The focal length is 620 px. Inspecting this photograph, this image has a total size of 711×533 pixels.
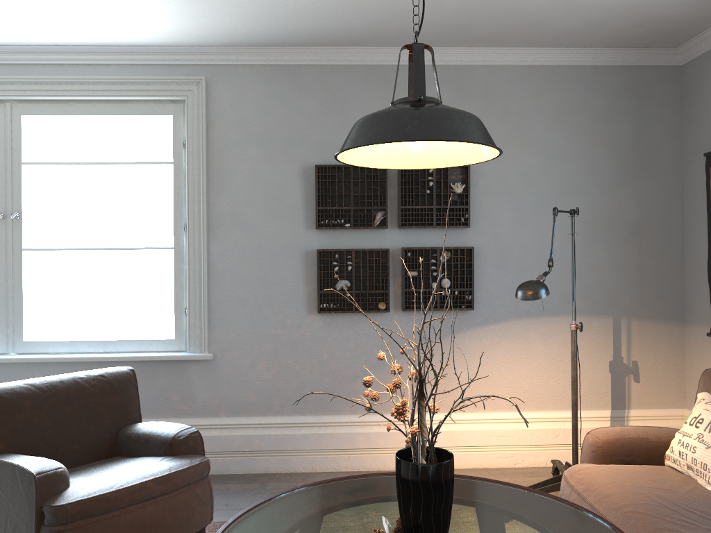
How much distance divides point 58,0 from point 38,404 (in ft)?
6.79

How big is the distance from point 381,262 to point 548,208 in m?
1.17

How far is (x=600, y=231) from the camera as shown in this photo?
410 cm

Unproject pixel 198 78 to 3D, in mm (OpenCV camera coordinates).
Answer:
(-1006, -1185, 3955)

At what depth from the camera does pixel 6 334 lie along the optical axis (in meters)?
3.98

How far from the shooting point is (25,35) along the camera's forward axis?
12.1 feet

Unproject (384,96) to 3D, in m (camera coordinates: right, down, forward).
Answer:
(0.19, -1.09, 4.04)

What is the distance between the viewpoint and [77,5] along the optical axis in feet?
10.8

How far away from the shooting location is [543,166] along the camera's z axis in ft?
13.4

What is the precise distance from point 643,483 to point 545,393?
159 cm

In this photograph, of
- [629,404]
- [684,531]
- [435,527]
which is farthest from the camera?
[629,404]

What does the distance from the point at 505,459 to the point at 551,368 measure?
67 cm

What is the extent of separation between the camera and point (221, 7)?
333cm

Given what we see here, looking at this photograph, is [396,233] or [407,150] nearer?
[407,150]

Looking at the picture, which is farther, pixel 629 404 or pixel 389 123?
pixel 629 404

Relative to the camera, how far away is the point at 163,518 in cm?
259

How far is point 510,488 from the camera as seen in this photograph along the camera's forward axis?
2323 millimetres

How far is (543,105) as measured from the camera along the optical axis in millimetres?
4083

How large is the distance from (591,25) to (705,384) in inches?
83.6

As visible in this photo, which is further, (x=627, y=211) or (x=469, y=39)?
(x=627, y=211)

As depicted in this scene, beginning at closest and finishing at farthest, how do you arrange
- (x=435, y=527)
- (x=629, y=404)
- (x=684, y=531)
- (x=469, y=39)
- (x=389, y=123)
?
(x=389, y=123), (x=435, y=527), (x=684, y=531), (x=469, y=39), (x=629, y=404)

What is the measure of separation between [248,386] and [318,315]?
65 cm

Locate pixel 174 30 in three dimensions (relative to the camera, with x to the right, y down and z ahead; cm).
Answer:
(-107, -138, 365)
